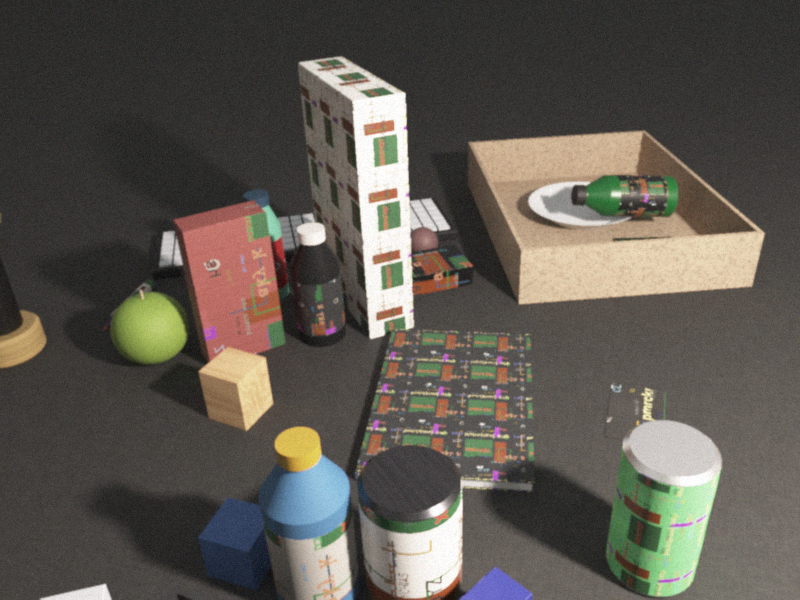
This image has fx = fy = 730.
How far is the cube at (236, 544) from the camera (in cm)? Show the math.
True span ~ 6.0 cm
Opposite edges: (226, 580), (248, 503)
Span in pixels = sqrt((248 - 226)**2 + (580 - 503)**2) = 80 px
Distance = focal length * true span / span in pixels = 730 * 6.0 / 80 = 54.8 cm
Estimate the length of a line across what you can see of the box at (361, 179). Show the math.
True span ~ 32.0 cm
Opposite edges: (349, 61), (379, 336)
Span in pixels = sqrt((379 - 349)**2 + (336 - 61)**2) = 277 px
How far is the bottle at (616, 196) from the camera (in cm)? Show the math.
True span ~ 14.7 cm
Opposite edges: (571, 196), (677, 196)
Span in pixels = 677 - 571 = 106 px
Distance = focal length * true span / span in pixels = 730 * 14.7 / 106 = 101.2 cm
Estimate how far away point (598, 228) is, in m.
1.081
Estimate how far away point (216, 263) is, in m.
0.771
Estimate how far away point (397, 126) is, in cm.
75.0
